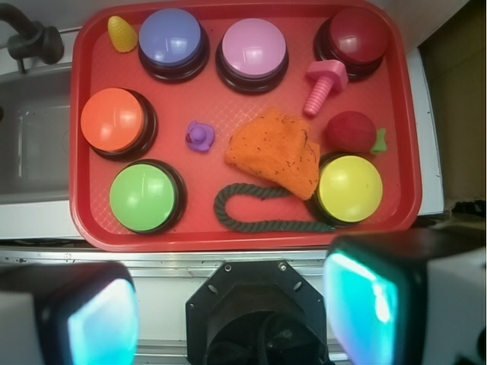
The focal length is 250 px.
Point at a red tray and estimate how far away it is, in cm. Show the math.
Pixel: (202, 99)
Opposite edges: (71, 128), (414, 120)
Span in the image = √((414 - 71)² + (128 - 120)²) = 343 px
Actual span ≈ 40.4 cm
Depth = focal length × actual span / span in the image = 250 × 40.4 / 343 = 29.4 cm
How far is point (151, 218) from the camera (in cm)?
26.2
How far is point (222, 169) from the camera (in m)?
0.292
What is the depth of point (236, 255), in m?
0.284
